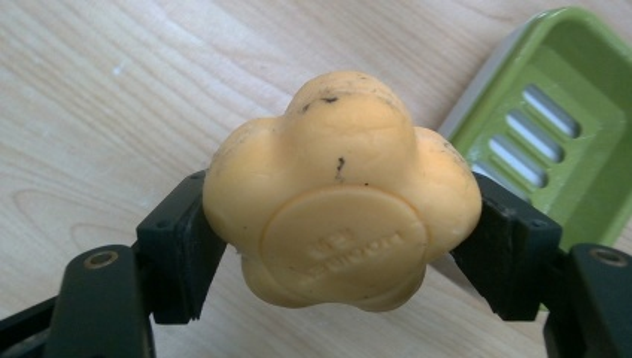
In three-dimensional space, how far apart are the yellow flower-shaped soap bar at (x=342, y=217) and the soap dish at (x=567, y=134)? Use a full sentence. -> Taking depth into account, the yellow flower-shaped soap bar at (x=342, y=217) and the soap dish at (x=567, y=134) are 18.2 centimetres apart.
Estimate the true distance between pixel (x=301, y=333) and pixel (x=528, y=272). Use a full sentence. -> The straight-line distance between pixel (x=301, y=333) and pixel (x=528, y=272) is 12.0 centimetres.
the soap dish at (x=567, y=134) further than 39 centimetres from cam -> No.
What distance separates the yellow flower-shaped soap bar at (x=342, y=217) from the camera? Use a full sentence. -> The camera depth at the yellow flower-shaped soap bar at (x=342, y=217) is 6.0 centimetres.
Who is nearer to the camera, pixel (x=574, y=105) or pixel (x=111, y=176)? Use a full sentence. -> Weighing pixel (x=574, y=105) against pixel (x=111, y=176) for camera distance, the nearer is pixel (x=111, y=176).
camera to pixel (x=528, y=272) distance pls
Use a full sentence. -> Pixel (x=528, y=272) sits 7.0 centimetres from the camera.
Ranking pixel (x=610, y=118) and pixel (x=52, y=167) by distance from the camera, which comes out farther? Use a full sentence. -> As for pixel (x=610, y=118) and pixel (x=52, y=167), the farther away is pixel (x=610, y=118).
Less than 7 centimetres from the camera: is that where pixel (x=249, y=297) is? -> No.
